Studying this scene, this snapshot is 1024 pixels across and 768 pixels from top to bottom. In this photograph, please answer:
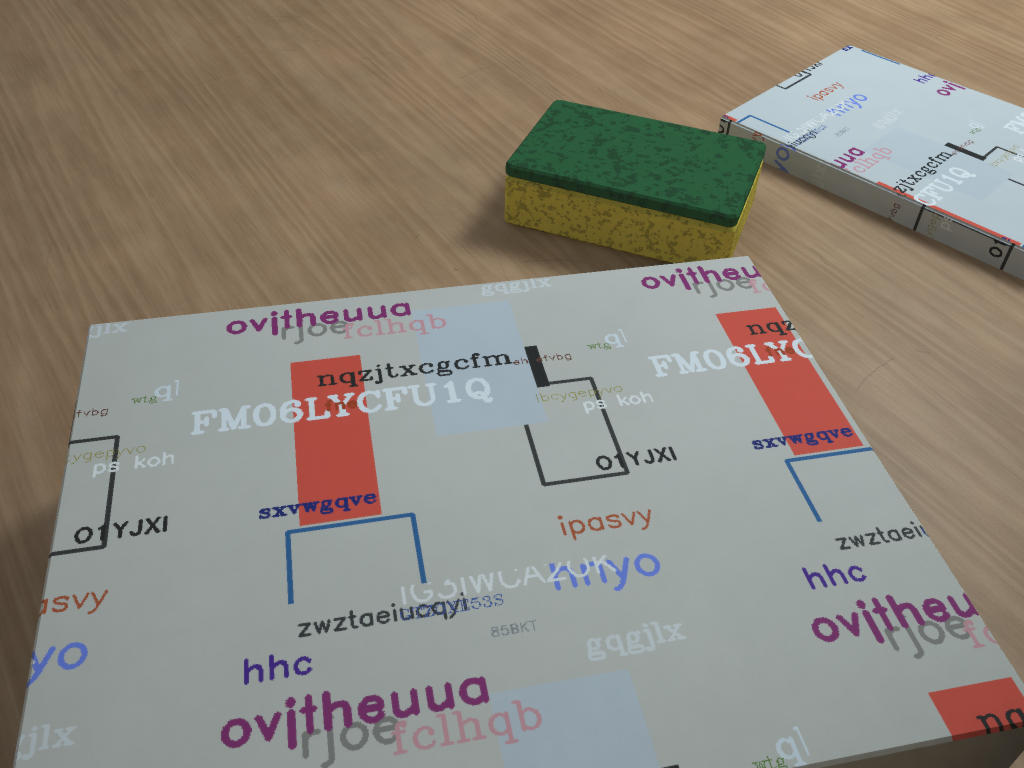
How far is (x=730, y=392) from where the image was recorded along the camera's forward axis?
0.266 metres

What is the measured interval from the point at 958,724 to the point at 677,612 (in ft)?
0.198

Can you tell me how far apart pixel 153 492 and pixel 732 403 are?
15.2 centimetres

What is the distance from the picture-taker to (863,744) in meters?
0.192

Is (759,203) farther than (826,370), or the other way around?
(759,203)

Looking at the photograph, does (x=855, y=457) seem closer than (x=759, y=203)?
Yes

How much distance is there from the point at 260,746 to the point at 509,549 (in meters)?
0.069

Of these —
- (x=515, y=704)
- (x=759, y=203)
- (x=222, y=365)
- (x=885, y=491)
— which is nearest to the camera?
(x=515, y=704)

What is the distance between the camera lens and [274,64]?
0.539 metres

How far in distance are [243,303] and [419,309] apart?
0.413 feet

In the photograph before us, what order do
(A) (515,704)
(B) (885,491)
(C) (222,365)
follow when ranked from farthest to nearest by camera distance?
(C) (222,365)
(B) (885,491)
(A) (515,704)

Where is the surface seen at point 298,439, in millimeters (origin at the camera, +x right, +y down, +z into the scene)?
(-55, 14, 248)

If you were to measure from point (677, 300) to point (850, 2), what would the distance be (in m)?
0.434

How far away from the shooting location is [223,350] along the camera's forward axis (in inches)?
10.73

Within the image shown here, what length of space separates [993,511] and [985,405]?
0.172ft

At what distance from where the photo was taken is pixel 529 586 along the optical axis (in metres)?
0.218

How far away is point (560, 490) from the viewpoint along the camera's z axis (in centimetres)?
23.8

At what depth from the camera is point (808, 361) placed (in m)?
0.276

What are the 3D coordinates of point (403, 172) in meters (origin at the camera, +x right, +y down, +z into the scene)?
(-0.052, -0.102, 0.460)

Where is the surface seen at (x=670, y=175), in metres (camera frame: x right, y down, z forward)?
(0.067, -0.088, 0.406)

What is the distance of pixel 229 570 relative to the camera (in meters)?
0.219

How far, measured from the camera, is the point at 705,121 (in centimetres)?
50.5
